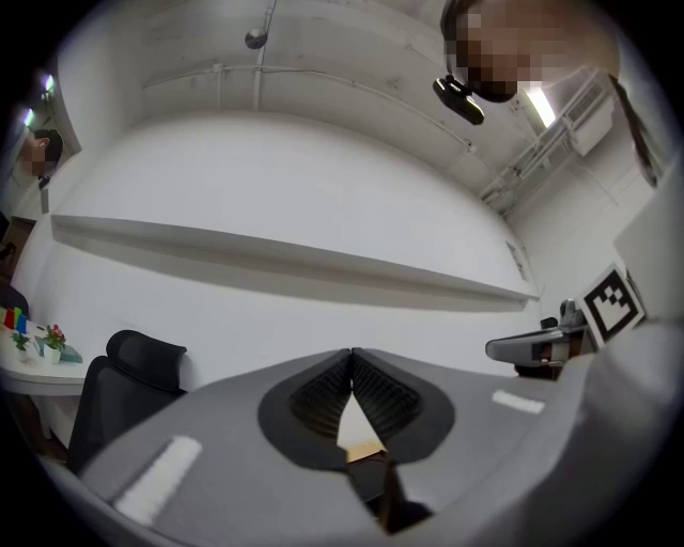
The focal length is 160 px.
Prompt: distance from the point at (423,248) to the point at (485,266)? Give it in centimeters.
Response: About 68.1 centimeters.

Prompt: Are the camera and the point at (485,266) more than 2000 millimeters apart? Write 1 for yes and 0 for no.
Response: 0

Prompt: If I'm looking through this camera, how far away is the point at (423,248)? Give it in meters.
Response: About 0.782 meters.

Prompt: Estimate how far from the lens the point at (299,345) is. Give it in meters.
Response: About 0.552 meters.

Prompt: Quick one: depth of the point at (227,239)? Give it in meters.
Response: About 0.521 meters.

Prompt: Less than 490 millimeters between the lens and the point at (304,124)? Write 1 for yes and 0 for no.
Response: 0

